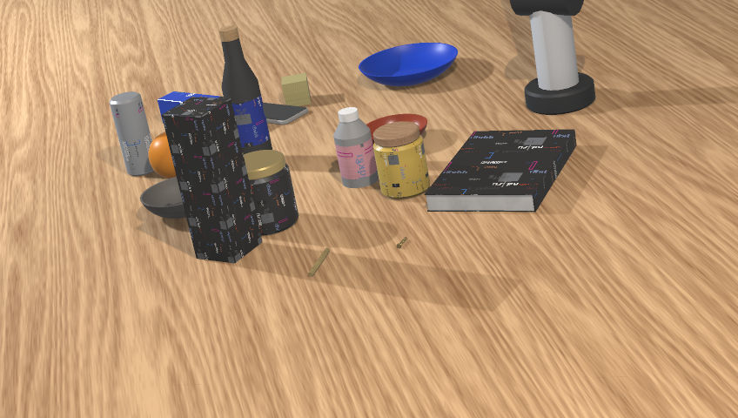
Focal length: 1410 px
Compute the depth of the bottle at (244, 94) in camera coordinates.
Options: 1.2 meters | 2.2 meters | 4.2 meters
2.2 meters
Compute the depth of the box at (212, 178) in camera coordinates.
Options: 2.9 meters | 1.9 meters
1.9 meters
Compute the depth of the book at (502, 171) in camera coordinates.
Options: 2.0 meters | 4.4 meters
2.0 meters
